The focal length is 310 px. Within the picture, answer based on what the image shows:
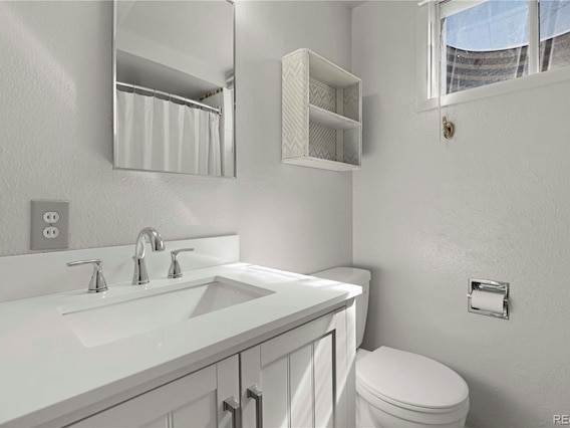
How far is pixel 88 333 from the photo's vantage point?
0.77m

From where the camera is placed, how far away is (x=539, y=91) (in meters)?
1.31

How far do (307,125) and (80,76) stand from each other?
2.80 feet

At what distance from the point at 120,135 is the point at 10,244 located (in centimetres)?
41

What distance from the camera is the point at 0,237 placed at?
824 millimetres

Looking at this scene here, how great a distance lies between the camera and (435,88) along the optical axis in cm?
164

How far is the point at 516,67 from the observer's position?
1423 millimetres

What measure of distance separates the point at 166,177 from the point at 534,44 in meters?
1.69

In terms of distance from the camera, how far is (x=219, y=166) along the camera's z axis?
1242 millimetres

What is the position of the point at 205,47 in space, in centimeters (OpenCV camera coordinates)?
(-30, -63, 121)

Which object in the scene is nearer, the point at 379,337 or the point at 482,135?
the point at 482,135

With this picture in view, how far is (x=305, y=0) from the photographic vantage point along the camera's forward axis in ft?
5.45

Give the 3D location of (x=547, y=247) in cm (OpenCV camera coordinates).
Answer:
(112, 14, 129)

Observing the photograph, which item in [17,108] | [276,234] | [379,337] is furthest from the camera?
[379,337]

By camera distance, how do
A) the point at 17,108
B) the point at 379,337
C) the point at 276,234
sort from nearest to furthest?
1. the point at 17,108
2. the point at 276,234
3. the point at 379,337

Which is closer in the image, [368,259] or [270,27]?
[270,27]

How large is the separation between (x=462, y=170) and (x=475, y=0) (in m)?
0.86

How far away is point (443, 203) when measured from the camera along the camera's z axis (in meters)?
1.58

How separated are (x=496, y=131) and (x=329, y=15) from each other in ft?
3.68

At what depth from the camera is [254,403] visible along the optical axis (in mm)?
663

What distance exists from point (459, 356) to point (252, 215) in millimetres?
1243

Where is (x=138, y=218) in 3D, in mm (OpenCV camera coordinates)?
(-475, 15, 1045)
